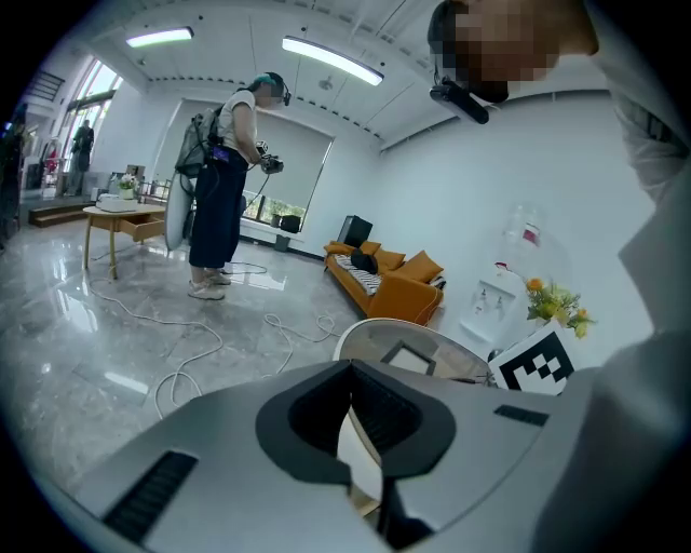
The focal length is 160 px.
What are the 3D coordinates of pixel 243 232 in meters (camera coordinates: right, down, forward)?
(-1.921, -0.843, 2.639)

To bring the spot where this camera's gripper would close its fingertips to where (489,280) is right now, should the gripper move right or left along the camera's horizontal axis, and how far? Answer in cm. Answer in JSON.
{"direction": "right", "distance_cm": 81.8}

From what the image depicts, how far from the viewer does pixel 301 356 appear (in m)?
0.811

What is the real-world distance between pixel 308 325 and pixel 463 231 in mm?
1536

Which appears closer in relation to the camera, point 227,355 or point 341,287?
point 227,355

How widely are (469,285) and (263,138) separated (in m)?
3.820

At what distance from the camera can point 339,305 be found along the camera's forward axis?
162.4 cm

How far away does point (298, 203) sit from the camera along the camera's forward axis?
294.0cm

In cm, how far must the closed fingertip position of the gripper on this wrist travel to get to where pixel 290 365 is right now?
78.2

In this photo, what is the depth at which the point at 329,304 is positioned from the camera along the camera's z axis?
1.562 m

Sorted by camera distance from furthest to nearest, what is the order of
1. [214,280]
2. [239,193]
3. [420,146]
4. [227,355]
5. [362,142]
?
[362,142]
[420,146]
[214,280]
[239,193]
[227,355]

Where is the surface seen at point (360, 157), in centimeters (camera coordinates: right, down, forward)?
(23.8, -245.8, 284.8)

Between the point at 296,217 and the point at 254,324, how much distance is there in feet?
8.413

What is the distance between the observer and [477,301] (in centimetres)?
83.4

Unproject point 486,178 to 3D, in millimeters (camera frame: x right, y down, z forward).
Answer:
(1254, -910, 1079)

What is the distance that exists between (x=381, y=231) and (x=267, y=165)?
1921 millimetres

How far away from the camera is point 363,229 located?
271.9 centimetres

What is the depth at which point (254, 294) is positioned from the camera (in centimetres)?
121.0

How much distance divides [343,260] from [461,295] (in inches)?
52.05

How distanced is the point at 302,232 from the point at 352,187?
1344 mm

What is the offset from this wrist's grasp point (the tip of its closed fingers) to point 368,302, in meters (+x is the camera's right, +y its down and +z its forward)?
(0.148, 0.133, 1.123)

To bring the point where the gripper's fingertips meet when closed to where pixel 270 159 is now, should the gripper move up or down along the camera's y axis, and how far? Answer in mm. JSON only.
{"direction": "up", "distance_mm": 803}

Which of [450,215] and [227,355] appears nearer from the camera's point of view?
[227,355]

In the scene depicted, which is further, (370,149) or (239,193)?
(370,149)

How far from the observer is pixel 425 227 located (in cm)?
169.1

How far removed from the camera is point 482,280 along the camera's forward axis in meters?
0.819

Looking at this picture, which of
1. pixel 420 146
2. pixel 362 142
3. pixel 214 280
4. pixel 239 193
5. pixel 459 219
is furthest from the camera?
pixel 362 142
